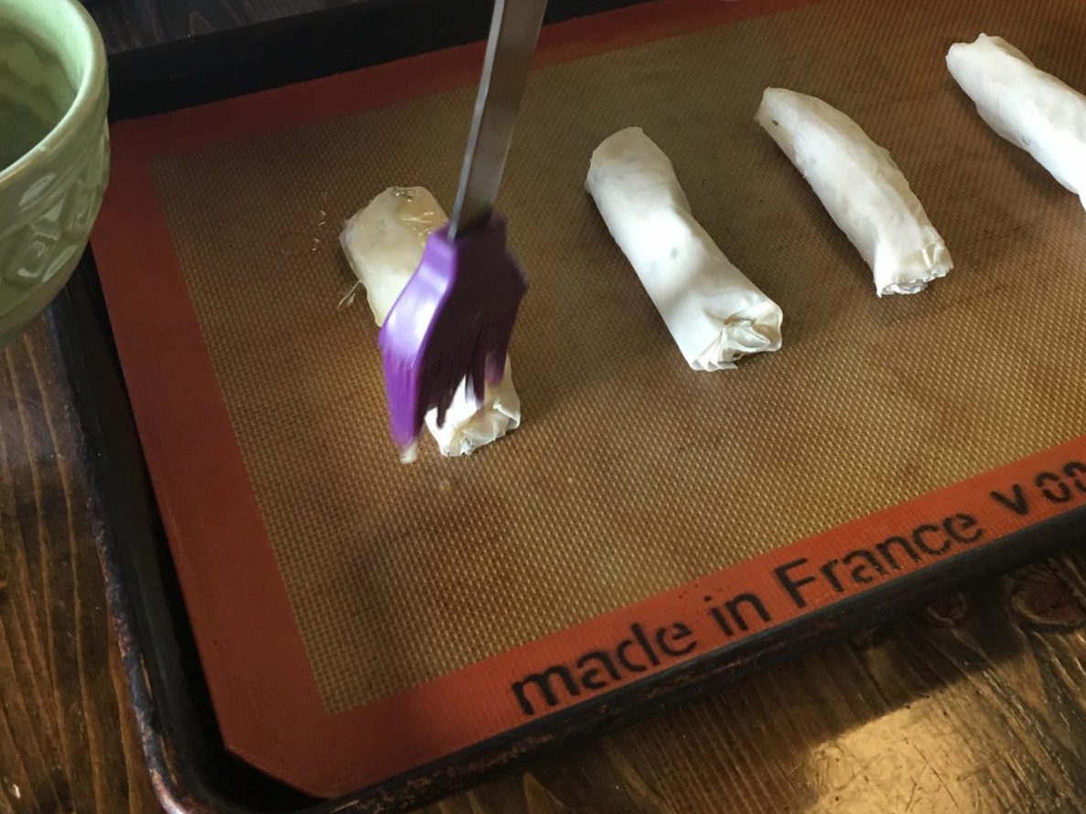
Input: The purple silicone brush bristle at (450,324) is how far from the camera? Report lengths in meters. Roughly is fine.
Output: 0.65m.
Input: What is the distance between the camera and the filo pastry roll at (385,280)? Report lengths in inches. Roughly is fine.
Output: 28in.
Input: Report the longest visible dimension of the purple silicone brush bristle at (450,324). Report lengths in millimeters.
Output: 75mm.
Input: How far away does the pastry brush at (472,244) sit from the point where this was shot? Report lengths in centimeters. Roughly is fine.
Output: 65cm.
